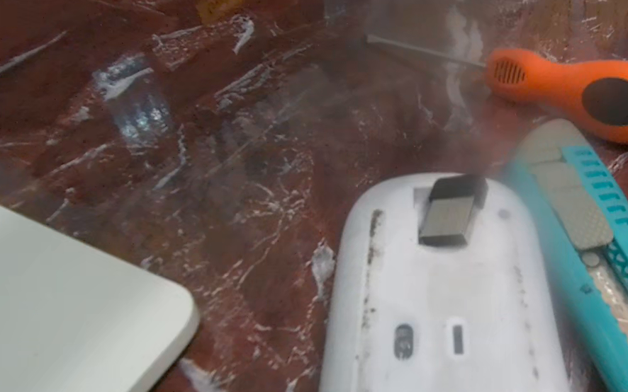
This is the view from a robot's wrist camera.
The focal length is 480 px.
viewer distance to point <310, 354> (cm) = 12.9
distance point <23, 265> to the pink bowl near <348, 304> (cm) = Can't see any pink bowl
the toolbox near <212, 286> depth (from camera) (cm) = Not in this picture
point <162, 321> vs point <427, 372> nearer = point <427, 372>
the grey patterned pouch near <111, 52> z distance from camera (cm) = No grey patterned pouch in view
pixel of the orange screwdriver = <593, 98>
